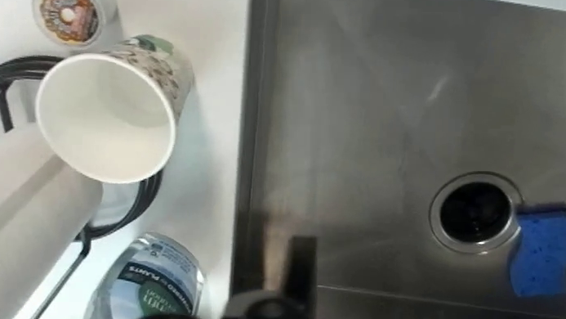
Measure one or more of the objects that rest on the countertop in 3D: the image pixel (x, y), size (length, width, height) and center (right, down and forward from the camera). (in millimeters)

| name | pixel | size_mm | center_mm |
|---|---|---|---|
| white paper cup | [112, 115] | [90, 88, 118] | [-114, -49, 461] |

